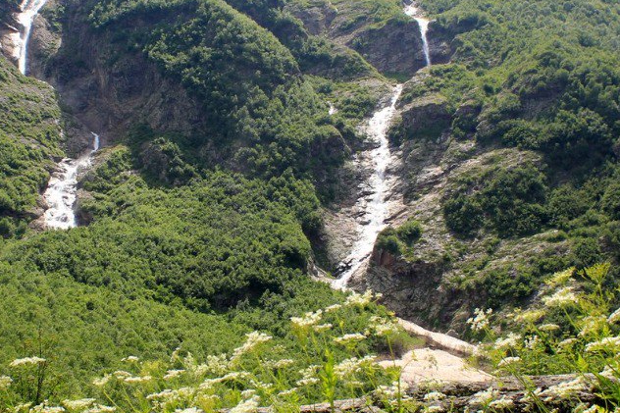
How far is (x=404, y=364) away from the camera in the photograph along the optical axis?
4198 mm

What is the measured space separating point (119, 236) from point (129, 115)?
24.0m

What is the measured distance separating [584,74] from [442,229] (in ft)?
71.4

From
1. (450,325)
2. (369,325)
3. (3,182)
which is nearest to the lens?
(369,325)

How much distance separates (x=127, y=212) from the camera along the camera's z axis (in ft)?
175

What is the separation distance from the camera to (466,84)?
219ft

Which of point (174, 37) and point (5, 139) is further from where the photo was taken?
point (174, 37)

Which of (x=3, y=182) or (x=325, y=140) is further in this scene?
(x=325, y=140)

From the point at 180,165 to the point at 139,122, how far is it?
33.0ft

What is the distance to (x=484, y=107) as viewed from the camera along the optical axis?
203ft

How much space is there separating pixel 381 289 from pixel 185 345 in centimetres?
1781

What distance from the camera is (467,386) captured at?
6170 millimetres

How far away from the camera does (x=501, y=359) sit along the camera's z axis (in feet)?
16.5

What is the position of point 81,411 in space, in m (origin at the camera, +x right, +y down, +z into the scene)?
(-1.76, 1.58, 4.72)

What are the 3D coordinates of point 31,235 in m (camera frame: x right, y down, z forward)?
(-22.71, 2.48, 48.53)

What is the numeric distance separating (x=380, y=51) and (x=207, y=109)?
963 inches

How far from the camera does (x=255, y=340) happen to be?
4.97 metres

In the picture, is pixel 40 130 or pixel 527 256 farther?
pixel 40 130

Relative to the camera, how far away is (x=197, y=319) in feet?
132

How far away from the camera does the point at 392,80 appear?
74.7 metres

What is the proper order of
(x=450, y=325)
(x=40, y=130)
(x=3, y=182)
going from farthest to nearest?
(x=40, y=130) > (x=3, y=182) > (x=450, y=325)

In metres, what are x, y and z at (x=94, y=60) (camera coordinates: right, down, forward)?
(-26.26, -17.90, 72.56)

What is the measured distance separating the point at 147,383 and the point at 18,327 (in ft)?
92.5
